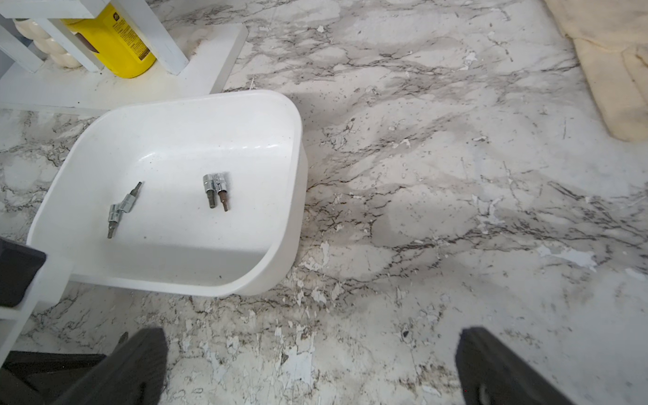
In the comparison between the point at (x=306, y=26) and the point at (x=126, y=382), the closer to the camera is the point at (x=126, y=382).
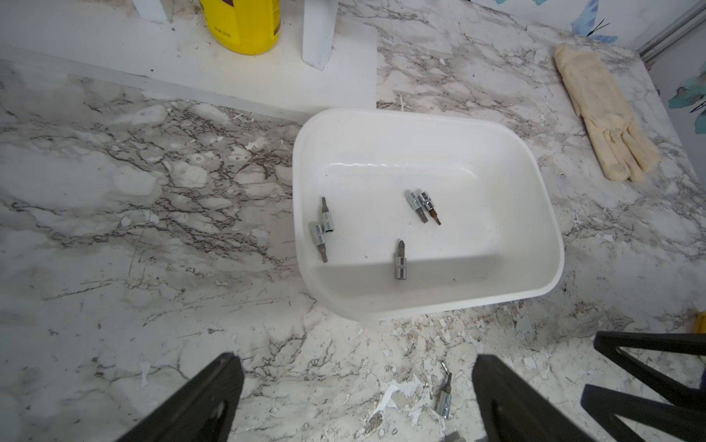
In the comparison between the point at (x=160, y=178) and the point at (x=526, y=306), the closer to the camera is the point at (x=160, y=178).
